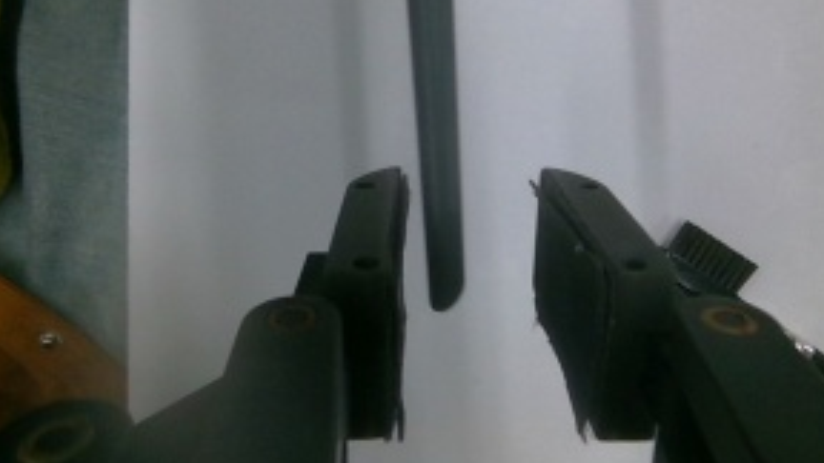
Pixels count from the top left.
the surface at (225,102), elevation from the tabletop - 0 mm
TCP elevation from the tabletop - 65 mm
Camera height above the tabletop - 178 mm
